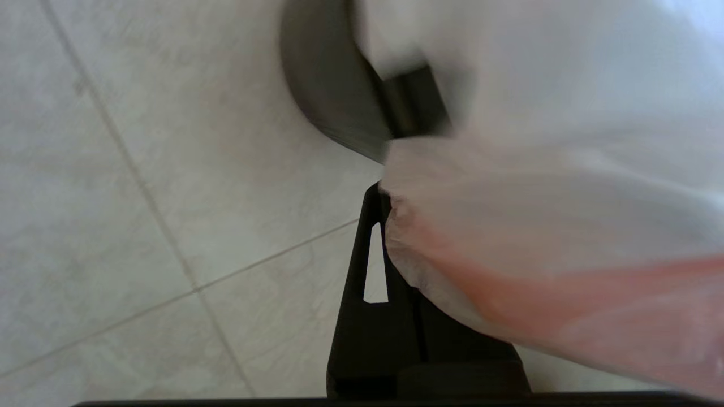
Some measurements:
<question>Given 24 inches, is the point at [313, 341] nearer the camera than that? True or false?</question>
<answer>true</answer>
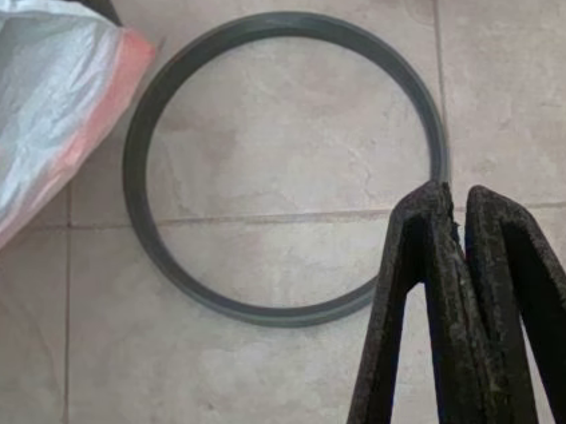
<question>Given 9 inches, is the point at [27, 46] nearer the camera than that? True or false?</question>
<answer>false</answer>
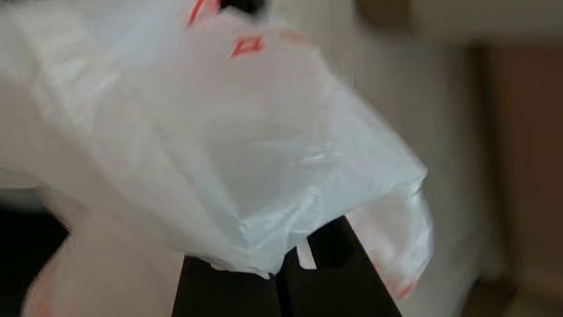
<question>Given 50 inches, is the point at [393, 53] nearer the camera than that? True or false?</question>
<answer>true</answer>
